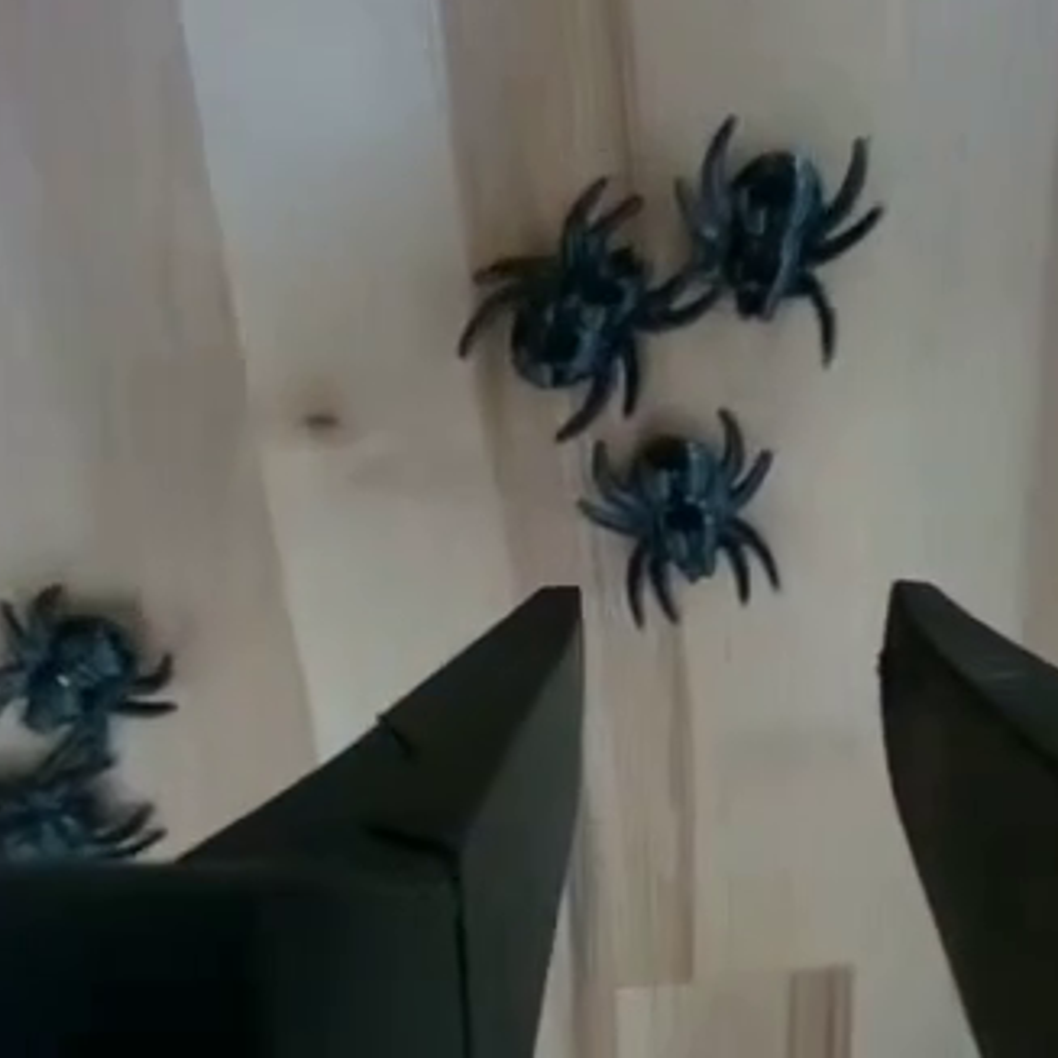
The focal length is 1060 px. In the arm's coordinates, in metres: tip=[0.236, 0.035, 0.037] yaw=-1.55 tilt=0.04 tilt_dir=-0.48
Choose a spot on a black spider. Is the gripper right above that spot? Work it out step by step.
Black spider: at (684, 490)
Going straight down, the gripper lands at: (720, 500)
Gap right in the picture ≈ -0.005 m
Gap up in the picture ≈ 0.001 m
Picture right, in the arm's axes = (cos(yaw), sin(yaw)) = (cos(-1.55), sin(-1.55)) = (0.021, -1.000)
Picture up, in the arm's axes = (-sin(yaw), cos(yaw)) = (1.000, 0.021)
Move = gap right · picture right + gap up · picture up = -0.005 · (0.021, -1.000) + 0.001 · (1.000, 0.021) = (0.001, 0.005) m
Goal = tip + move = (0.236, 0.035) + (0.001, 0.005) = (0.237, 0.040) m
Distance to move = √(0.001² + 0.005²) = 0.005 m
Lined up (within 0.02 m)? 0.005 < 0.02, so yes
